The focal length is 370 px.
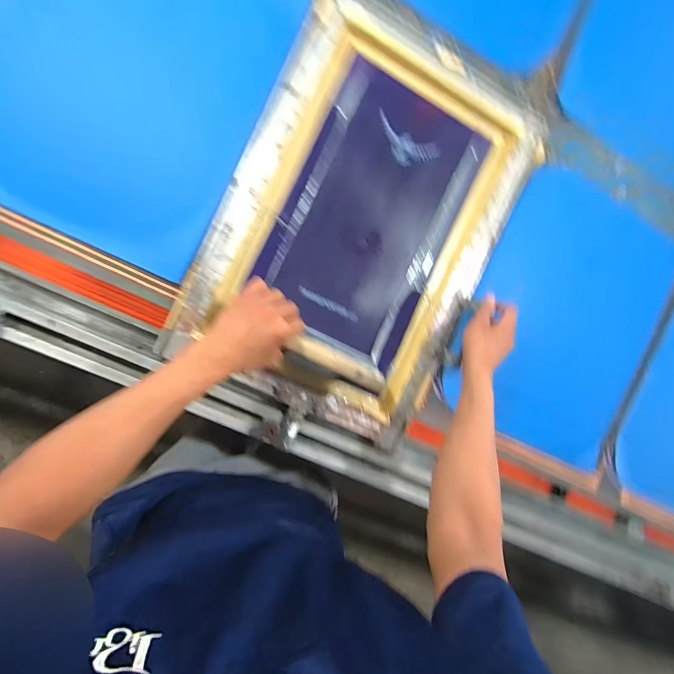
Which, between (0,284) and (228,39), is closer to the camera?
(0,284)

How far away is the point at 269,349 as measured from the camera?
1.393 feet

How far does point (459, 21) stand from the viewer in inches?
23.45

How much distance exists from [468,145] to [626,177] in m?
0.298

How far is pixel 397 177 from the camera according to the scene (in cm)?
58.1

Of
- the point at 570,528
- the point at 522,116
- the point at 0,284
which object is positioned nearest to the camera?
the point at 0,284

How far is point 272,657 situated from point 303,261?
465mm

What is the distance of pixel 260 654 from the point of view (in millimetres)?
224

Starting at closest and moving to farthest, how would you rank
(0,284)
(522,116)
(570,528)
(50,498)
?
(50,498) < (0,284) < (522,116) < (570,528)

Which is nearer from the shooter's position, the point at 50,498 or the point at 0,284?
the point at 50,498

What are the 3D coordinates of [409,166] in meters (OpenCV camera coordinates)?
(0.116, -0.272, 0.580)

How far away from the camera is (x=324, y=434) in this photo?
0.561 metres

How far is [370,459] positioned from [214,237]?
0.408 m

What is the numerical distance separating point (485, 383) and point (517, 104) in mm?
461

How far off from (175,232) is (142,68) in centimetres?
25.2

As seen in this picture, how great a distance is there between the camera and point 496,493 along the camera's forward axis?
0.418 m

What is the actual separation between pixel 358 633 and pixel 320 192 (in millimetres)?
534

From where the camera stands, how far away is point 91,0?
536mm

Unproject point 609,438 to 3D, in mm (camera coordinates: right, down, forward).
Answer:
(542, 200, 701)

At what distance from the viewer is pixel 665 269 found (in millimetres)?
669

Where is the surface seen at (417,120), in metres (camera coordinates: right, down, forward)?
(0.127, -0.339, 0.569)

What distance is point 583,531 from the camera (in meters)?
0.673
